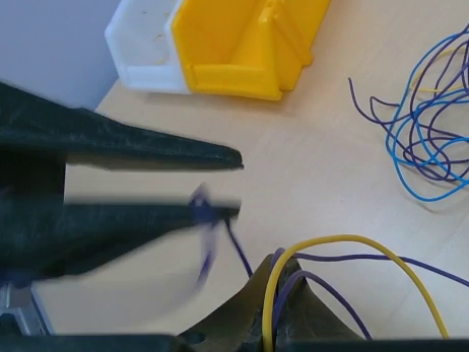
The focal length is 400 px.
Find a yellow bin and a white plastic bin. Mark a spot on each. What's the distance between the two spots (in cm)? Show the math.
Yellow bin: pixel (247, 21), depth ≈ 44.4 cm
White plastic bin: pixel (138, 31), depth ≈ 46.7 cm
Gap across the image ≈ 13.1 cm
Depth gap = 46.7 − 44.4 = 2.3 cm
Straight-line distance = √(gap across the image² + depth gap²) = √(13.1² + 2.3²) = 13.3 cm
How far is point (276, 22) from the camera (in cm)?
32.4
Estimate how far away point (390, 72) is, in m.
0.335
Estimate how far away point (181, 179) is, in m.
0.415
